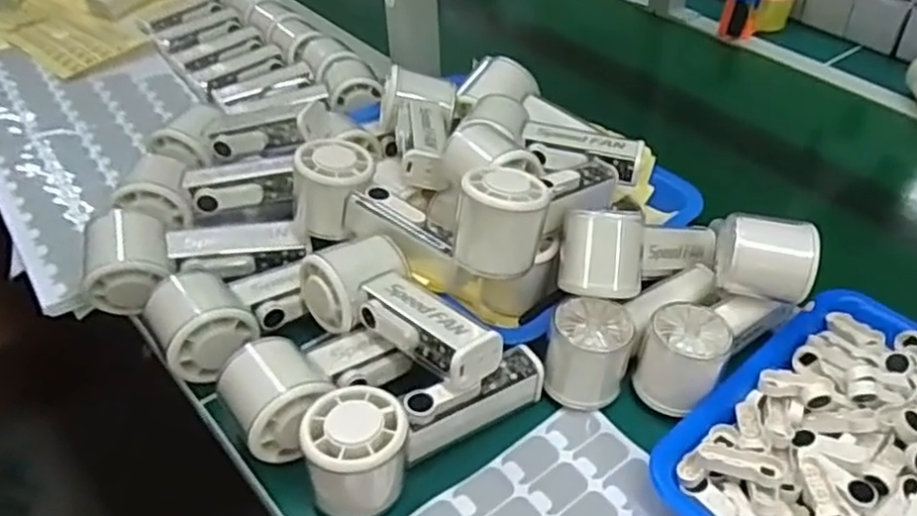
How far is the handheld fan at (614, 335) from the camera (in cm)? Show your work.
Endpoints: (698, 264), (566, 407)
True size ≈ 14.1 cm
Size in the image = √((698 - 566)² + (407 - 264)²) = 195 px
Focal length ≈ 690 px
Depth = focal length × true size / size in the image = 690 × 14.1 / 195 = 49.9 cm
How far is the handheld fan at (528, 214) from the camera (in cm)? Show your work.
Endpoints: (457, 202), (612, 201)
True size ≈ 11.0 cm
Size in the image = √((612 - 457)² + (202 - 201)²) = 155 px
Depth = focal length × true size / size in the image = 690 × 11.0 / 155 = 49.0 cm
